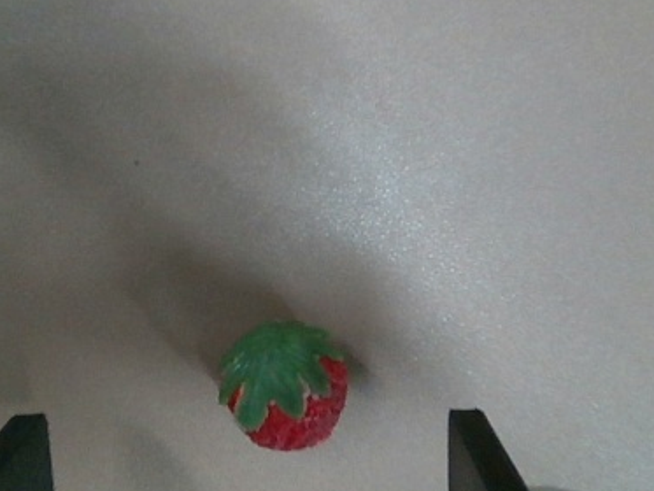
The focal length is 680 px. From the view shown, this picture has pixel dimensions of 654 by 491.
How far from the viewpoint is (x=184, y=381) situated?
178mm

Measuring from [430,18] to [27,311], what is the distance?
0.412 ft

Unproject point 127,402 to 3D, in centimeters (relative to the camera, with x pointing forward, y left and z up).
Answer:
(17.6, 5.2, -4.0)

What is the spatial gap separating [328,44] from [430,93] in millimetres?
29

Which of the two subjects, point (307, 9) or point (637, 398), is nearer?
point (307, 9)

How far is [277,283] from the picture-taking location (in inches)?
6.95

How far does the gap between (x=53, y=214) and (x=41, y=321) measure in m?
0.027

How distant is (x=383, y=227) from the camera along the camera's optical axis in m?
0.178

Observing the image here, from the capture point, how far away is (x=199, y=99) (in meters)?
0.164

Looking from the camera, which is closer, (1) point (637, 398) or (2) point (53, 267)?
(2) point (53, 267)

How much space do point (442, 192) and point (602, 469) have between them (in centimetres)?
9.3

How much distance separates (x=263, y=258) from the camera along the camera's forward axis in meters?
0.175

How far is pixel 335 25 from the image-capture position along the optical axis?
0.166 m

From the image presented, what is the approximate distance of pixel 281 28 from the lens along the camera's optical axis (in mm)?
164

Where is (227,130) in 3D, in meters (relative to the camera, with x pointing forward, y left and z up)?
(0.167, 0.025, 0.029)

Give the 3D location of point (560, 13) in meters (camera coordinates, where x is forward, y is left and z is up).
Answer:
(0.174, -0.061, 0.060)

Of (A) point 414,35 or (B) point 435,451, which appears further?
(B) point 435,451

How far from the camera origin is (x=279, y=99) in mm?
167

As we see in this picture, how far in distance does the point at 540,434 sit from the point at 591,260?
5.0cm

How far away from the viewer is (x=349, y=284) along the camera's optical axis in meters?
0.179

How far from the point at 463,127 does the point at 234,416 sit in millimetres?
93
